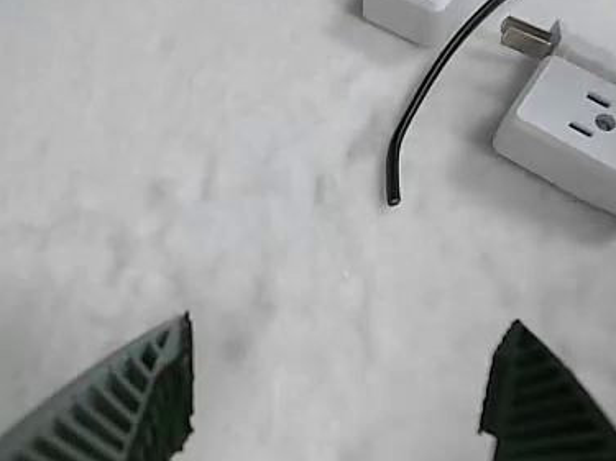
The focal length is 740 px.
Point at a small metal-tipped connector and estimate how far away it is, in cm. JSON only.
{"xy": [524, 36], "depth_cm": 24.0}
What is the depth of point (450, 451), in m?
0.192
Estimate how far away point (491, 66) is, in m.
0.250
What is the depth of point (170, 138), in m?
0.244
